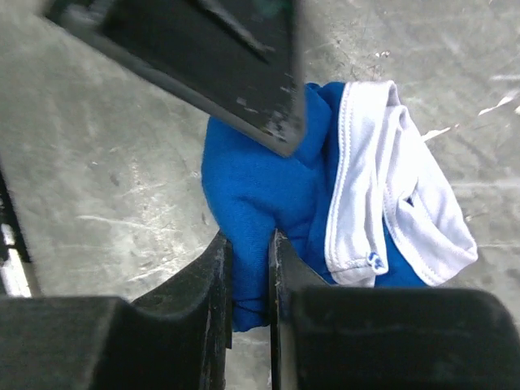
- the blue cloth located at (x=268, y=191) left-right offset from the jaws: 0.5 cm to the right
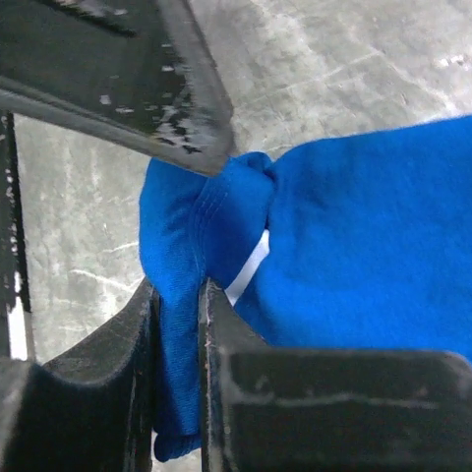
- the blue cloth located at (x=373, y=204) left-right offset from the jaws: 5.8 cm to the right
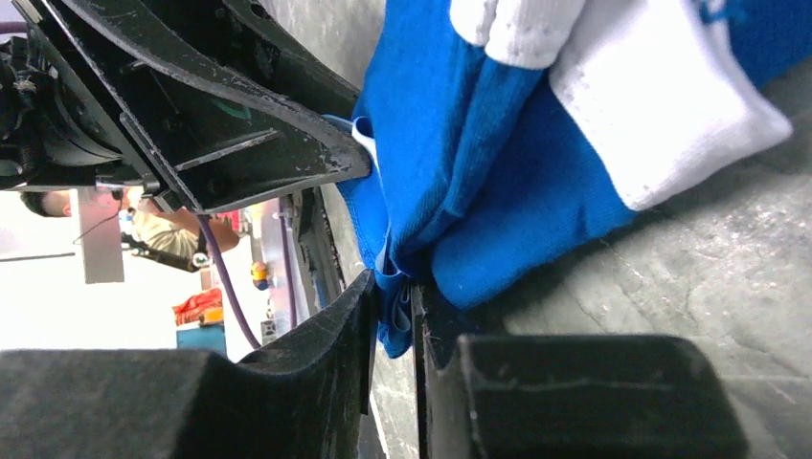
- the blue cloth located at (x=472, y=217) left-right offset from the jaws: 1.9 cm to the right
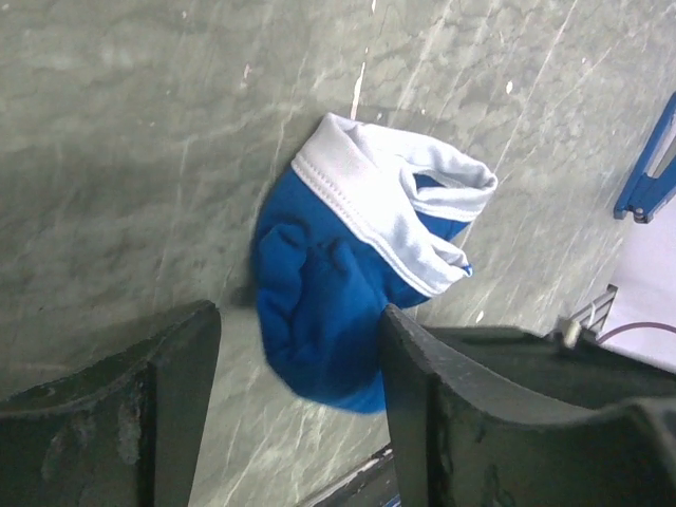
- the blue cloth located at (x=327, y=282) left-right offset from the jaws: 1.0 cm to the right
